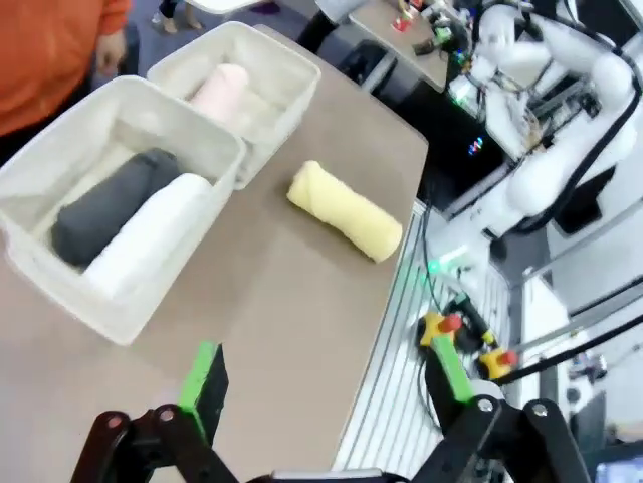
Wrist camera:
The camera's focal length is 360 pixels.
Check whether the distance from the camera to the white towel at (152,231) exceeds 20 centimeters.
1: Yes
2: No
1
Which is nearer to us in this shot, pixel (145,433) or pixel (73,63)?
1: pixel (145,433)
2: pixel (73,63)
1
What is the true 3D distance from pixel (121,70) to the white towel at (152,231)?
1: 60.2 centimeters
2: 37.4 centimeters
3: 97.1 centimeters
1
Would pixel (241,255) be more than 97 centimeters from the camera in this shot?
1: Yes
2: No
2
Pixel (121,70): more than 30 centimeters from the lens or not?
1: Yes
2: No
1
